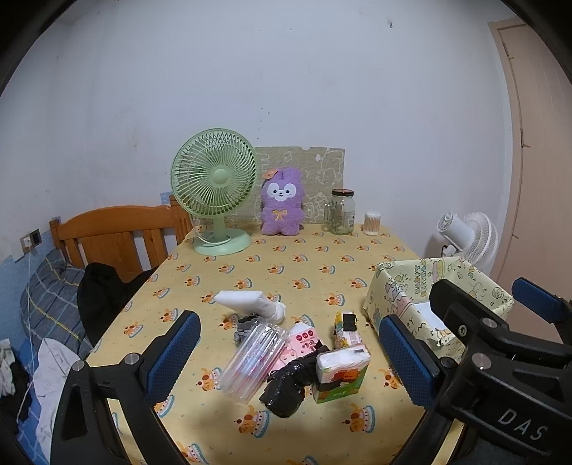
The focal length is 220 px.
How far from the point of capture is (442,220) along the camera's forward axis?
726 millimetres

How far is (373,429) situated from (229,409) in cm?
16.5

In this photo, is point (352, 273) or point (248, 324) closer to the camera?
point (248, 324)

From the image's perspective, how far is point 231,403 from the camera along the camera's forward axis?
8.17 inches

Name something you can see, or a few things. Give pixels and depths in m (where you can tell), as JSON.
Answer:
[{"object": "small yellow pack", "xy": [345, 327], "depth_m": 0.262}, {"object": "clear plastic pack", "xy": [252, 358]}, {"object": "green tissue pack", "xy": [341, 372], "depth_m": 0.188}, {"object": "pink tissue pack", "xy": [304, 338], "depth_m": 0.285}, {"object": "cotton swab tub", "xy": [372, 224], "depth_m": 0.697}, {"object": "white sock", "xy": [250, 302], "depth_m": 0.277}]

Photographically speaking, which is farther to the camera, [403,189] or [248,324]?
[403,189]

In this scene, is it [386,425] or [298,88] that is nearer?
[386,425]

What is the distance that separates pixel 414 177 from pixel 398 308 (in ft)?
2.421

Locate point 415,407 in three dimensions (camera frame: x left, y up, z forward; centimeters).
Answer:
(-15.2, -18.9, 18.0)

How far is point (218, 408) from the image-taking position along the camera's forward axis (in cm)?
19.9

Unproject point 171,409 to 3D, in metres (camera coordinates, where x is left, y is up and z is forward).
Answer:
(0.140, -0.190, 0.184)

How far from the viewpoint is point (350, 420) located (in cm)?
18.4

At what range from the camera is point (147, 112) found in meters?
0.588

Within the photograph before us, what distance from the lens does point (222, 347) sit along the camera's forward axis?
0.959 ft

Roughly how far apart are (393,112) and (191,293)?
88.6 cm

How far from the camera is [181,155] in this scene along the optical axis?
412 mm

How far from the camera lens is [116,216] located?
2.343 feet

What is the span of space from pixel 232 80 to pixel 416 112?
0.712 m
